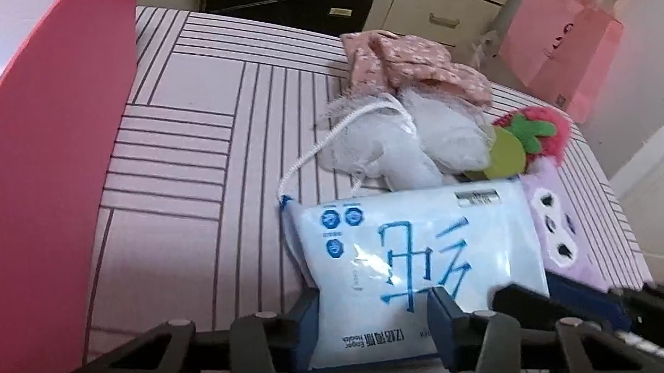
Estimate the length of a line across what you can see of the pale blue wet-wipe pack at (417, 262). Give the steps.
Physical size ≈ 7.2 cm
Opposite edges: (409, 191), (428, 355)
Size in the image = sqrt((428 - 409)^2 + (355 - 191)^2) = 165 px
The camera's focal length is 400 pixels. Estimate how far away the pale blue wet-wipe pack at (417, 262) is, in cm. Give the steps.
Depth = focal length * physical size / size in the image = 400 * 7.2 / 165 = 17.5 cm
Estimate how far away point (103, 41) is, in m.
0.132
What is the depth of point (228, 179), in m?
0.198
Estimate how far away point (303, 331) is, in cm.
11.3
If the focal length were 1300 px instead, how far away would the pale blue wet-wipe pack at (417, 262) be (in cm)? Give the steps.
Depth = focal length * physical size / size in the image = 1300 * 7.2 / 165 = 56.7 cm
